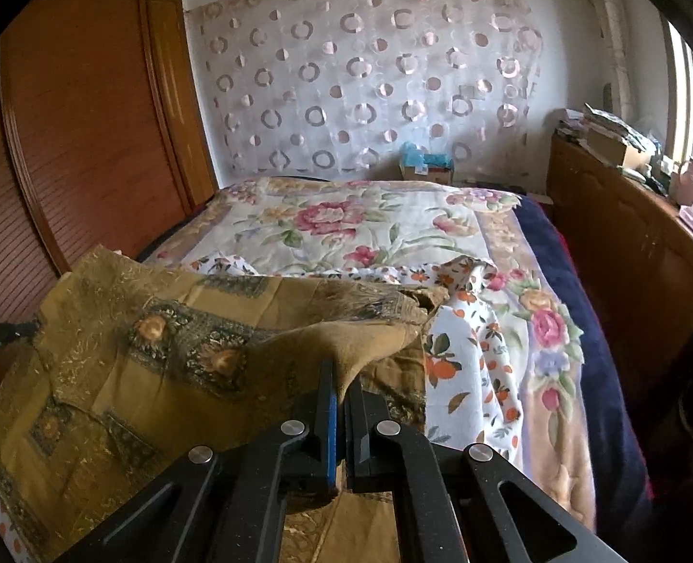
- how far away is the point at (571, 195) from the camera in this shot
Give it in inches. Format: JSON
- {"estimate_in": 51.3}
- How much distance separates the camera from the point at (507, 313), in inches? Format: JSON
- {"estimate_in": 23.1}
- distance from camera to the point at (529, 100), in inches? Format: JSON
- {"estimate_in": 54.0}
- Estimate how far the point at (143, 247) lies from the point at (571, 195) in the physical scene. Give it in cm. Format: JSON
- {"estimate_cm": 214.4}
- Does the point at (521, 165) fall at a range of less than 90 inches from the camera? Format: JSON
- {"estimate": true}
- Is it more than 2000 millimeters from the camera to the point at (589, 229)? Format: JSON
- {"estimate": false}
